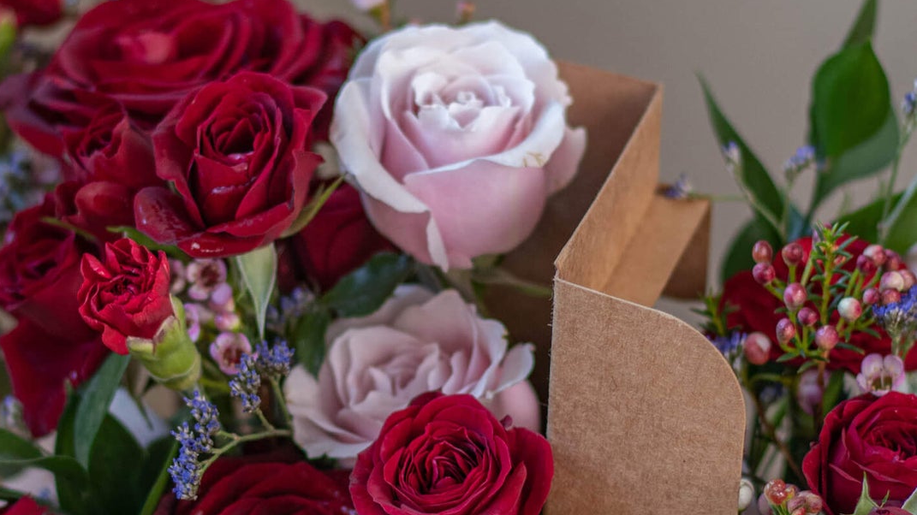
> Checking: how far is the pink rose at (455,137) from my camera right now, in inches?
~19.6 inches.
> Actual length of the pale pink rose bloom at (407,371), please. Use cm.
~5.6 centimeters.
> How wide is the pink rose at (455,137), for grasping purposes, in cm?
~5.6 centimeters.
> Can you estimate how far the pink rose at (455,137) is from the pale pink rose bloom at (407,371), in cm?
~5.5 centimeters.
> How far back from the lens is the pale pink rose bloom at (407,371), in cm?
~51.4 centimeters.
